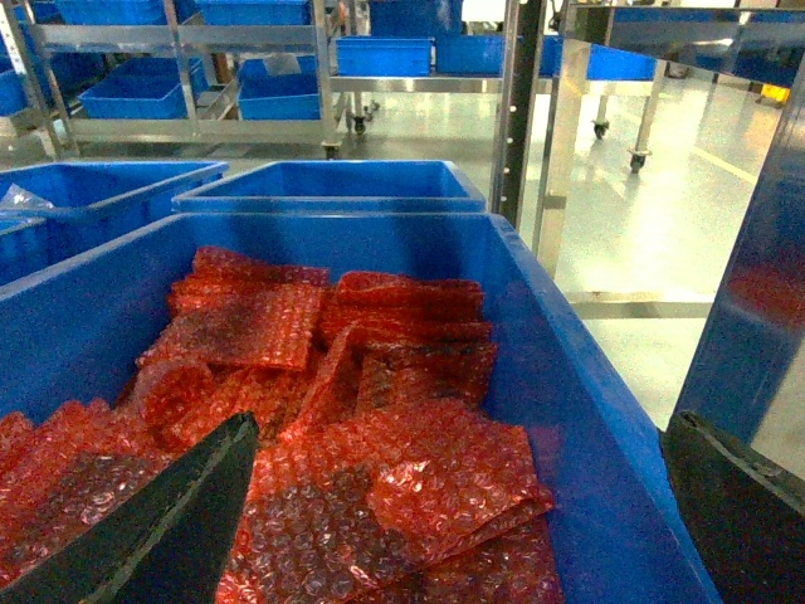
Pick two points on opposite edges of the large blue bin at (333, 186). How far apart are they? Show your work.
Actual span ≈ 34.8 cm
Edge pixels: (203, 186), (474, 186)
Span in the image = 474 − 203 = 271 px
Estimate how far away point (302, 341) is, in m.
0.407
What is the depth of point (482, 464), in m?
0.254
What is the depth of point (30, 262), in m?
0.514
